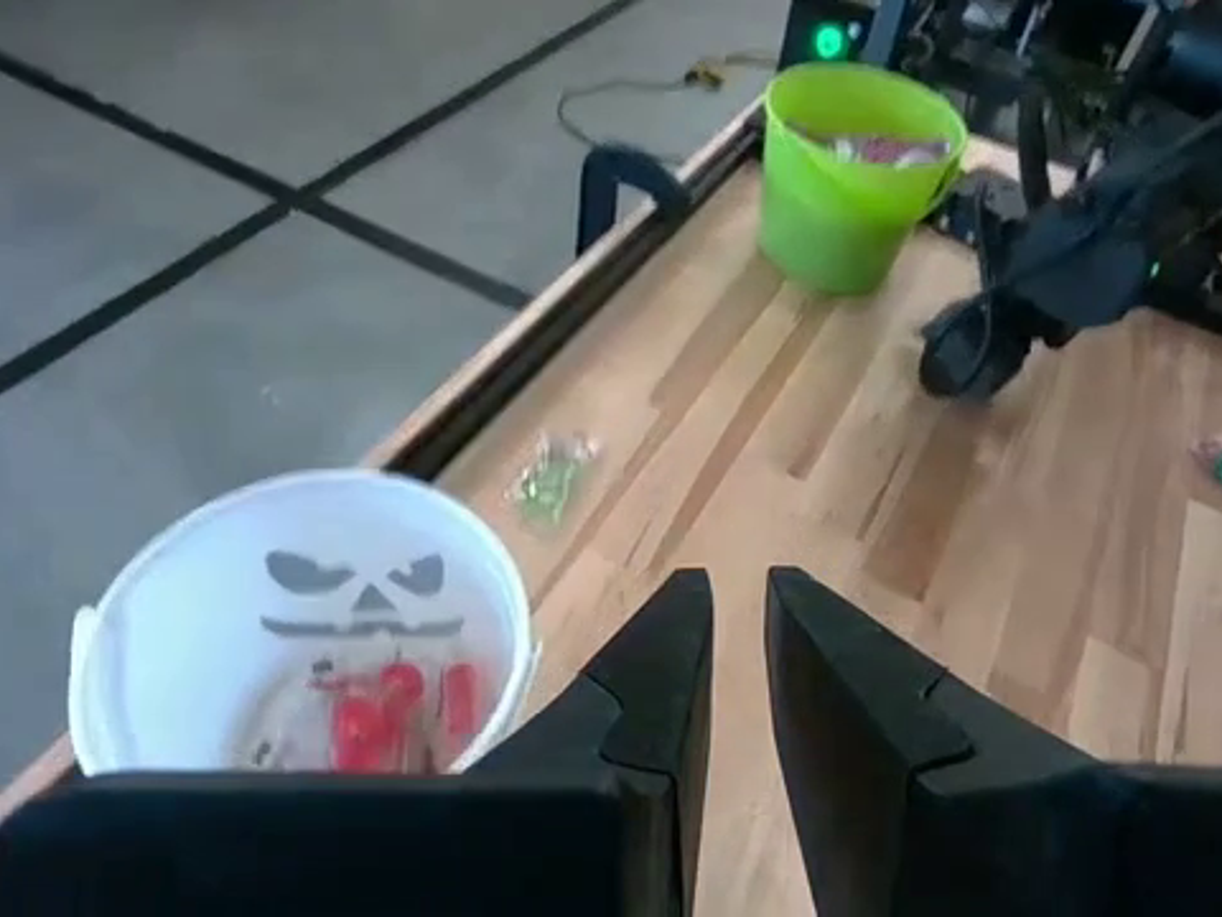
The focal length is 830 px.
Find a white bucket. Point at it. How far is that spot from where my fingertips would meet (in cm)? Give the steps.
Where the fingertips would meet: at (746, 610), depth ≈ 11.0 cm
White bucket: at (322, 561), depth ≈ 35.5 cm
Ahead = object depth - fingertip depth = 35.5 - 11.0 = 24.5 cm
Right of the fingertips ≈ -16.0 cm
Down from the fingertips ≈ 2.2 cm
Total distance = √(ahead² + right² + down²) = √(24.5² + (-16.0)² + 2.2²) = 29.3 cm
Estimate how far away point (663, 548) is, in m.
0.464
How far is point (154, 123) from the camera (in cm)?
224.4
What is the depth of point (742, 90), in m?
2.783
